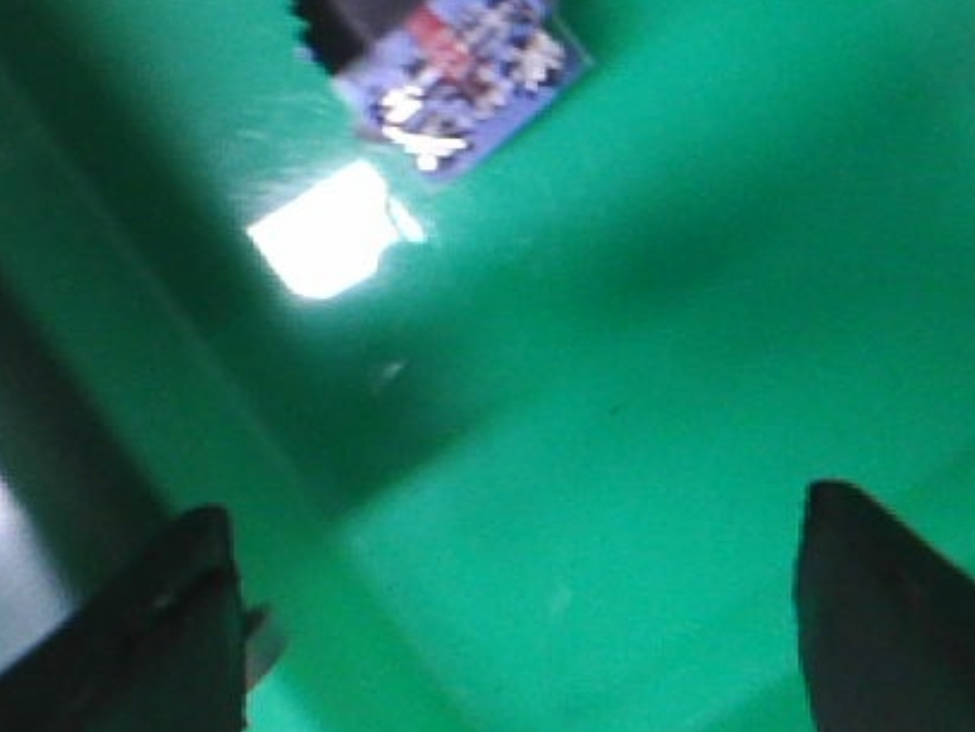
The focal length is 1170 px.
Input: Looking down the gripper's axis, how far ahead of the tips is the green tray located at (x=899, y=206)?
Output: 10.7 cm.
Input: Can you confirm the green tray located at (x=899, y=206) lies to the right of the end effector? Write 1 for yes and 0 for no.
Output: 1
